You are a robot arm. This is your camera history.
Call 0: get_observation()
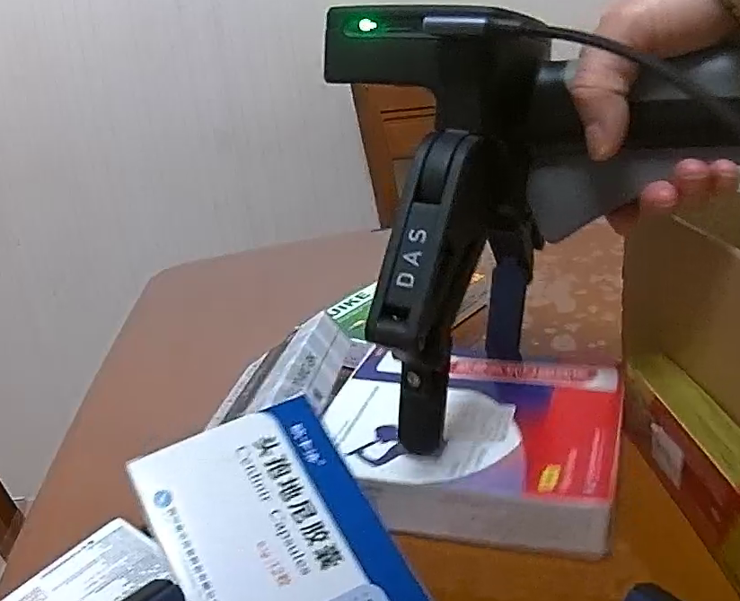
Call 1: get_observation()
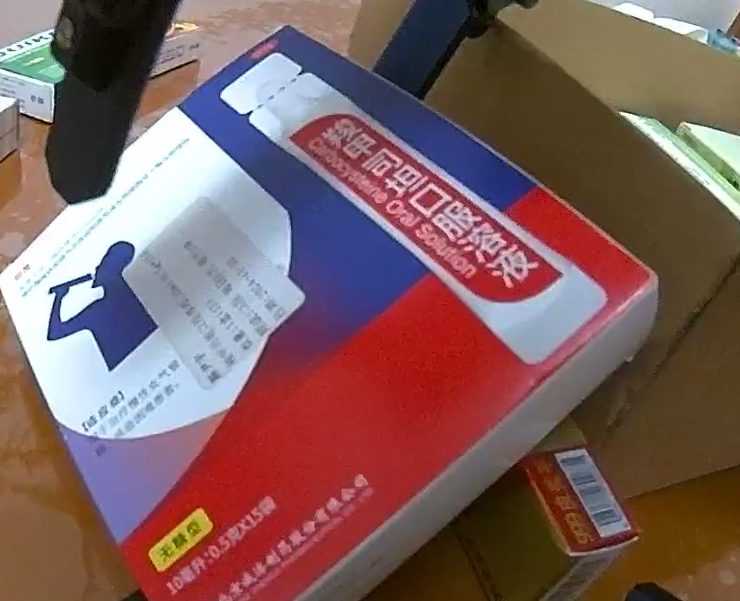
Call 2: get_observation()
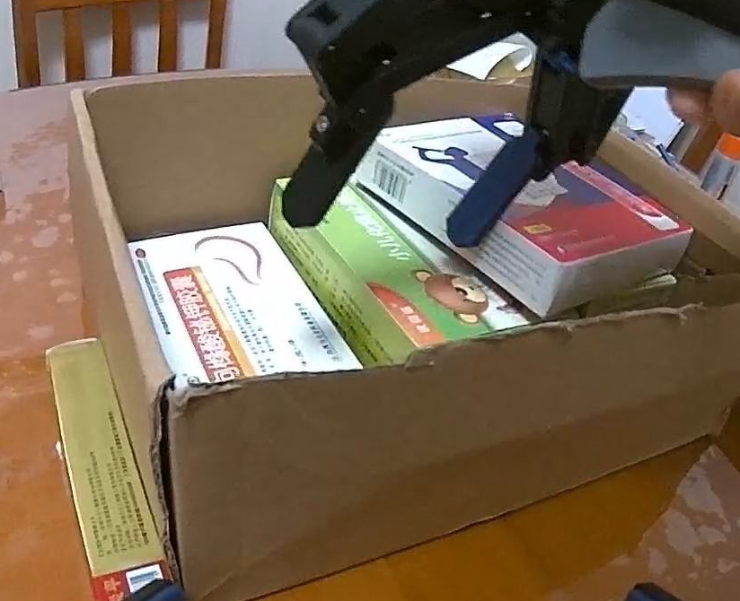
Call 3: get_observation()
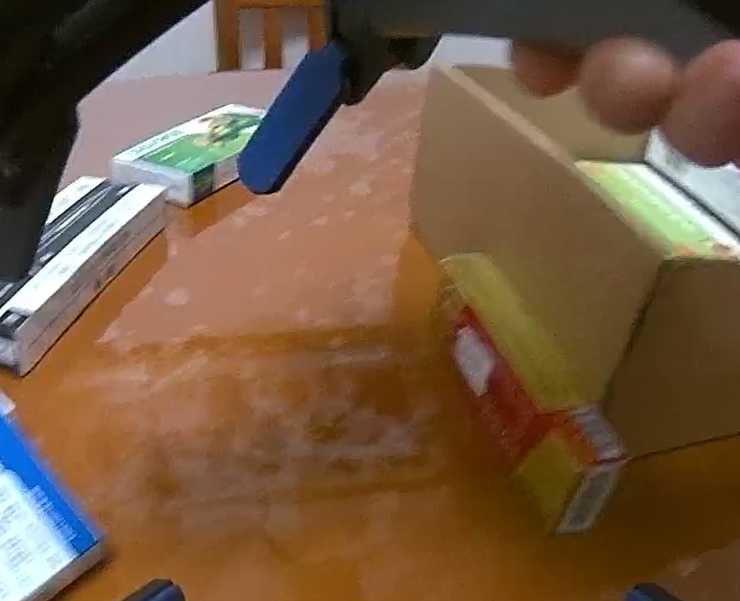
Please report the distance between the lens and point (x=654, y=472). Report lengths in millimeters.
approximately 276 millimetres
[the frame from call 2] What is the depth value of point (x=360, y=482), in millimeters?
approximately 197 millimetres
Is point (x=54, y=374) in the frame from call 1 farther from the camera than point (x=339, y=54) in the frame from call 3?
no
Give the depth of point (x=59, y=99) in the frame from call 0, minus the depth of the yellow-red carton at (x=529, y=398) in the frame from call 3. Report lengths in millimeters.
872 millimetres
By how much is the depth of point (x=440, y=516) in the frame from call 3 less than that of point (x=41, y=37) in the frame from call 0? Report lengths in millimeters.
840 millimetres
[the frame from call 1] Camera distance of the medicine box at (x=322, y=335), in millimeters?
approximately 135 millimetres
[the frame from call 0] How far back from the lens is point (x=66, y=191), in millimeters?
approximately 1203 millimetres
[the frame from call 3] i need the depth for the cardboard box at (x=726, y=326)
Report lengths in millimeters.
approximately 237 millimetres
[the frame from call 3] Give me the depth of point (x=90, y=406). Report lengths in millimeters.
approximately 288 millimetres
